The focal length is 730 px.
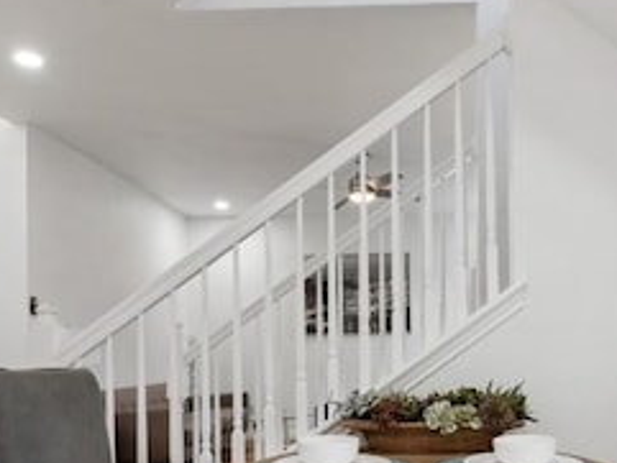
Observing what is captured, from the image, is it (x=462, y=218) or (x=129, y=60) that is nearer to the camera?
(x=462, y=218)

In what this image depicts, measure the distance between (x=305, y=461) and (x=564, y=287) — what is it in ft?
3.39

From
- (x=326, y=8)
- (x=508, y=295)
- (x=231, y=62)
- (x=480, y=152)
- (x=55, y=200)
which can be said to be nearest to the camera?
(x=508, y=295)

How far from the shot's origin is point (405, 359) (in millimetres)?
2391

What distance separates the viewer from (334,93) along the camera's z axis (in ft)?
15.2

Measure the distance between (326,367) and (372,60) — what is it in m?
2.26

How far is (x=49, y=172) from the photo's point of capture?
571 cm

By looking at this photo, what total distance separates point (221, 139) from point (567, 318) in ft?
13.2

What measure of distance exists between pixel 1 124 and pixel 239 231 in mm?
3782

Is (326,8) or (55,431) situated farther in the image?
(326,8)

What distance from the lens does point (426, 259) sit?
222 centimetres

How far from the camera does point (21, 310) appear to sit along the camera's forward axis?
17.0ft

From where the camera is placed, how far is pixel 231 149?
19.7 ft

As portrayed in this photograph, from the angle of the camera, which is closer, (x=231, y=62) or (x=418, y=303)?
(x=418, y=303)

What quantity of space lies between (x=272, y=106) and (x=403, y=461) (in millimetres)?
3504

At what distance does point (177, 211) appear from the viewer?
8.52 meters

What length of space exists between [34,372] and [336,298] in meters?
0.94

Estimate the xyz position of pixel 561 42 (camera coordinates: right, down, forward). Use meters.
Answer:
(0.78, -0.57, 2.25)

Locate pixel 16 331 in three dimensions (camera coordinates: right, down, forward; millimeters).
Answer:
(-1916, 706, 5149)

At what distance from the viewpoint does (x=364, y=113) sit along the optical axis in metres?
5.00

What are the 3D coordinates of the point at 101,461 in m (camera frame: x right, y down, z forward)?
(-0.51, 0.58, 1.84)

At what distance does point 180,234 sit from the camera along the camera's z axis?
8.66 meters

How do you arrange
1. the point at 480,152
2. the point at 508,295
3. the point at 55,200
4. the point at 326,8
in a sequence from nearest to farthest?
the point at 508,295, the point at 480,152, the point at 326,8, the point at 55,200
